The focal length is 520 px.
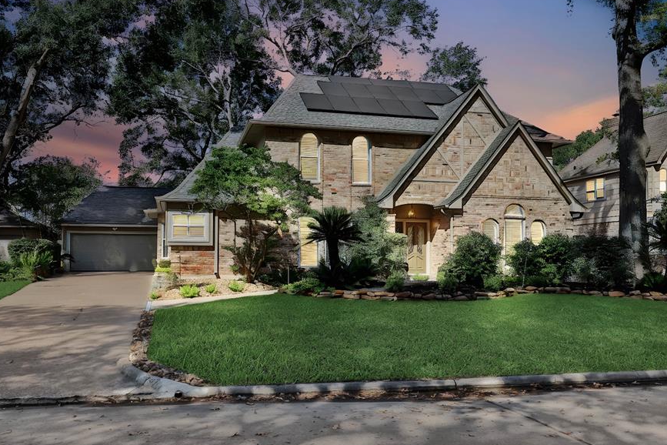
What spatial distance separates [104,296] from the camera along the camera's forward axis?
53.7ft

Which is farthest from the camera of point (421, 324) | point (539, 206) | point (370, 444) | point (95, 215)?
point (95, 215)

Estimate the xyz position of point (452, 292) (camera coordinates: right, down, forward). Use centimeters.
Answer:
(333, 196, 1460)

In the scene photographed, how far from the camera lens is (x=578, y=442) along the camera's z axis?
15.5ft

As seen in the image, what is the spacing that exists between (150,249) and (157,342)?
22.8 meters

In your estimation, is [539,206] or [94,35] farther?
[94,35]

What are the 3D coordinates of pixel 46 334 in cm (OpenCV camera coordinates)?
(-556, 217, 1021)

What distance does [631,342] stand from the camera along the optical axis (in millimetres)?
9180

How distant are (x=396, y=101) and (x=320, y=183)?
224 inches

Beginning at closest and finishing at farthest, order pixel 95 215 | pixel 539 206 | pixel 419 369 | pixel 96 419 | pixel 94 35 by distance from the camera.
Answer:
pixel 96 419, pixel 419 369, pixel 539 206, pixel 94 35, pixel 95 215

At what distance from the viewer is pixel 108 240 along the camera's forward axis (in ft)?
98.2

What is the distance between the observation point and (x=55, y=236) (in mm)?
35334

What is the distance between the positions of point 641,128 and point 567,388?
1401 cm

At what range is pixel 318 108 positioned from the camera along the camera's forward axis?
21.0 metres

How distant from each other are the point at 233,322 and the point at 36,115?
24.9m

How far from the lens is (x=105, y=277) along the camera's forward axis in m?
24.3

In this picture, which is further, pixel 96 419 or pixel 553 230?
pixel 553 230

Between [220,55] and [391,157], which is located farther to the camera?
[220,55]

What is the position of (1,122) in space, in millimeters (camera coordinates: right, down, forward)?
(-18907, -5734, 29834)

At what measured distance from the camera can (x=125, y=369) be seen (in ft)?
25.4

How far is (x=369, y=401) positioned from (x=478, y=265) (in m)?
11.1

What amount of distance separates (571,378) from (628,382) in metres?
0.84

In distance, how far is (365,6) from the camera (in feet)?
115
